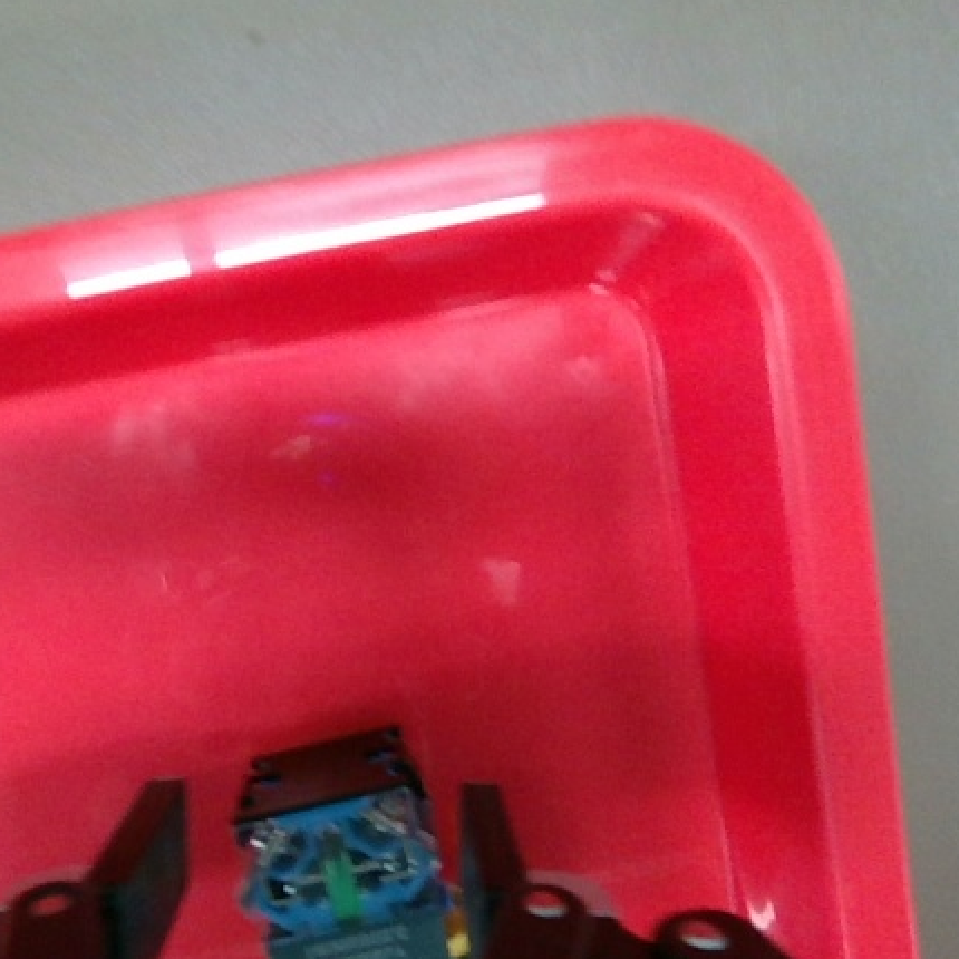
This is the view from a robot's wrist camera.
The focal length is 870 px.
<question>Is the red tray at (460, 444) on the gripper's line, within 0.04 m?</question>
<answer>no</answer>
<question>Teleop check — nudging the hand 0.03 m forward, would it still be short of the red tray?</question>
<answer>no</answer>
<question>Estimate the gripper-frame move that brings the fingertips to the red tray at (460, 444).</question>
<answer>0.027 m right, 0.072 m up and 0.014 m forward</answer>
